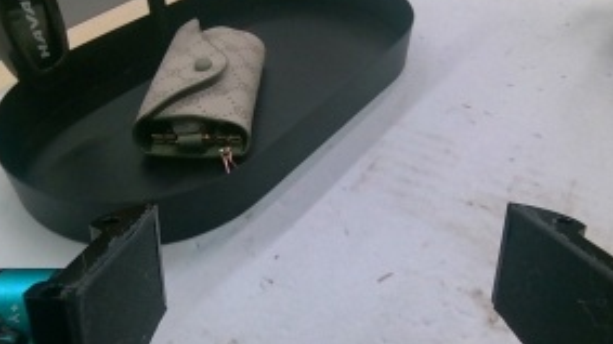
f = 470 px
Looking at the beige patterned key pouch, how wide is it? 2.2 inches
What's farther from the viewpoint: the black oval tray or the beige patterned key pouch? The black oval tray
